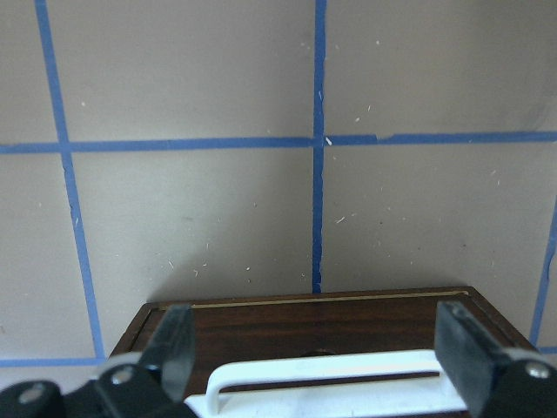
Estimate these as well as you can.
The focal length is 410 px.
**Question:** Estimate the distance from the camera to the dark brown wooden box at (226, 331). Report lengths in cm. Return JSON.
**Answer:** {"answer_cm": 36.9}

